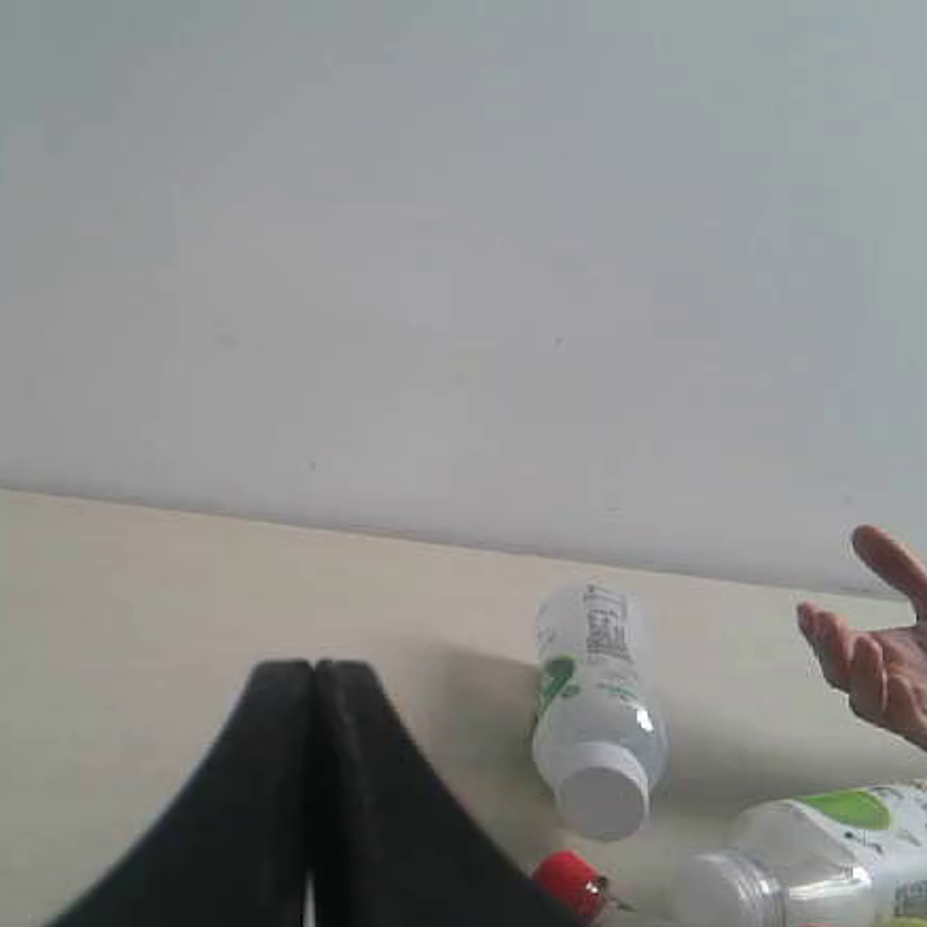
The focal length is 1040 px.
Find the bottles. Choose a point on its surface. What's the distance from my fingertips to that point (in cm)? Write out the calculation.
Where the fingertips would meet: pixel (326, 738), depth ≈ 12.0 cm
Bottles: pixel (595, 710), depth ≈ 46.9 cm
Ahead = object depth - fingertip depth = 46.9 - 12.0 = 34.9 cm
Right of the fingertips ≈ 12.6 cm
Down from the fingertips ≈ 8.0 cm
Total distance = √(ahead² + right² + down²) = √(34.9² + 12.6² + 8.0²) = 38.0 cm
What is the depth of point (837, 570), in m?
0.857
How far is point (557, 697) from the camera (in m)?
0.486
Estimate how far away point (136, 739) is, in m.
0.480
